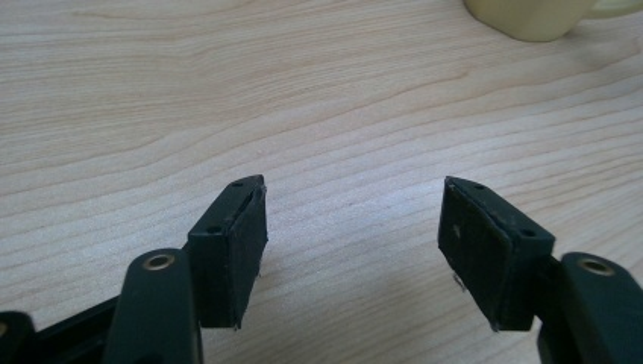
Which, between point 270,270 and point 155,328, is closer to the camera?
point 155,328

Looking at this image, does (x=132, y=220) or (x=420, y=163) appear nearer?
(x=132, y=220)

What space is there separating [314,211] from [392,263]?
0.113 ft

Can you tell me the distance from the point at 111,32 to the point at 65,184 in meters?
0.091

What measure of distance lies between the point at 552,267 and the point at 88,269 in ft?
0.435

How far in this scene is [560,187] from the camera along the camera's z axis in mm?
146

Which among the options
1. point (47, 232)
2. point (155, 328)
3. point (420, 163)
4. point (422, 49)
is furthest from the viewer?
point (422, 49)

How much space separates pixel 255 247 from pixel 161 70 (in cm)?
11.6

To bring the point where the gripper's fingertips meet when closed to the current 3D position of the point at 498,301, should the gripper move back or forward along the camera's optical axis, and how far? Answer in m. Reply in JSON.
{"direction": "back", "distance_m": 0.040}

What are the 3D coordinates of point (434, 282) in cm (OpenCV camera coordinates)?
(4.0, 3.6, 11.8)

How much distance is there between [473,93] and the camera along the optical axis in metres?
0.172

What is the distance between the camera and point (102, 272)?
10.9cm

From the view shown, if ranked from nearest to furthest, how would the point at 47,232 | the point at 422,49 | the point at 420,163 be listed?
the point at 47,232
the point at 420,163
the point at 422,49

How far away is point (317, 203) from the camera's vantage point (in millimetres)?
130

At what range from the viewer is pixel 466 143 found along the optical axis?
0.153 meters

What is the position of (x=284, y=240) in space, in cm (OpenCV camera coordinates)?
(-1.4, 2.1, 12.1)

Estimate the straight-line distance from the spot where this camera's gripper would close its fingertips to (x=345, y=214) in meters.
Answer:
0.016

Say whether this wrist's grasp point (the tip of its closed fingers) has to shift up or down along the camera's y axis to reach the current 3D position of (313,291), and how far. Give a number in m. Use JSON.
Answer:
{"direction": "down", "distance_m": 0.030}

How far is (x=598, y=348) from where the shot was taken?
47 millimetres

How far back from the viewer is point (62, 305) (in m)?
0.102

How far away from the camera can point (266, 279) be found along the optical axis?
11.3 cm

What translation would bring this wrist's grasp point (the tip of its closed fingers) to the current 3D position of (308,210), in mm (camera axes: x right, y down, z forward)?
(-15, 3, 15)

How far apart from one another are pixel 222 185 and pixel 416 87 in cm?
10.9

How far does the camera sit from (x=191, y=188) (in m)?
0.128

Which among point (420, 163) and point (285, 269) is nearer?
point (285, 269)

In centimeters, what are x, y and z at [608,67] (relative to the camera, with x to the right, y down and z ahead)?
(17.2, -6.9, 19.5)
